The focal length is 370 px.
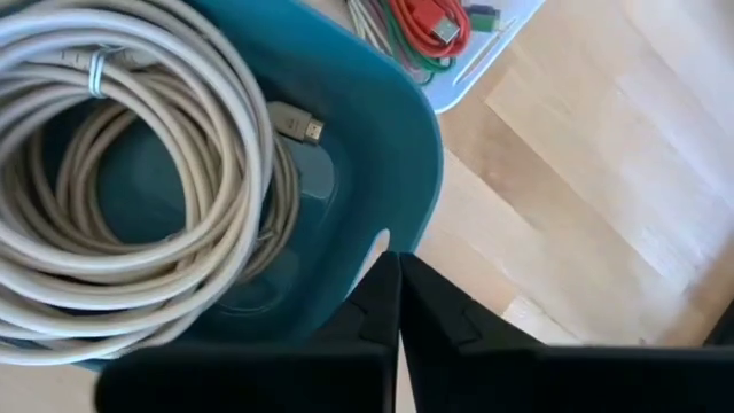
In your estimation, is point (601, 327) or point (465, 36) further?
point (601, 327)

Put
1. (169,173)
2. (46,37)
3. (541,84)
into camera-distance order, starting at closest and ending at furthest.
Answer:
(46,37) < (169,173) < (541,84)

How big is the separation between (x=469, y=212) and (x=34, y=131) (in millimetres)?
269

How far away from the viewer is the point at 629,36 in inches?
12.32

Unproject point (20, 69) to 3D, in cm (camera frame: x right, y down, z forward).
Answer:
(-14.3, -5.7, 15.3)

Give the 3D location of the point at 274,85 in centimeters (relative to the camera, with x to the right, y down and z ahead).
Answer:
(-5.2, -6.9, 21.3)

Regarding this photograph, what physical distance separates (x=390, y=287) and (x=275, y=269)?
0.579 ft

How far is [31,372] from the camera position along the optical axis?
0.238 m

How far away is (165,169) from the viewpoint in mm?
225

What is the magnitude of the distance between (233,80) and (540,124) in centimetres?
24.3

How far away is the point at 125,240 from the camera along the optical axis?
0.222 meters

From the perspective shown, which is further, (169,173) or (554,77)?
(554,77)

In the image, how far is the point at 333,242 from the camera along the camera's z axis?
238 millimetres

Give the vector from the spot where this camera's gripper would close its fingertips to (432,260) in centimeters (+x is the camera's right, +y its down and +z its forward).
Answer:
(4.2, 2.4, 18.0)

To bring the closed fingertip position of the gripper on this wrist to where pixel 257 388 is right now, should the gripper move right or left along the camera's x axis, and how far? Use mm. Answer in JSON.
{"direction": "left", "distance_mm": 20}

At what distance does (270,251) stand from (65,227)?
103 mm

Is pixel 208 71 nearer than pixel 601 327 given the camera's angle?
Yes

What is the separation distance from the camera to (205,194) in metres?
0.174

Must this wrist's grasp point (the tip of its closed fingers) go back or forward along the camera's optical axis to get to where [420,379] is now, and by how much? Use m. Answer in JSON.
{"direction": "back", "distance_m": 0.030}

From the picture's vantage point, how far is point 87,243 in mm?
184

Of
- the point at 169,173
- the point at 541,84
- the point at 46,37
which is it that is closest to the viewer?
the point at 46,37

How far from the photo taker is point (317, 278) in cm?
23.7

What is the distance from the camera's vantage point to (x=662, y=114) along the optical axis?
32.4 centimetres

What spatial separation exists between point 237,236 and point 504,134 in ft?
0.725

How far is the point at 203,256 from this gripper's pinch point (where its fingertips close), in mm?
107

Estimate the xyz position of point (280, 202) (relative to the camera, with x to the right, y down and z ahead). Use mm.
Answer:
(-52, -2, 227)

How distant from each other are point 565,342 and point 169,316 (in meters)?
0.307
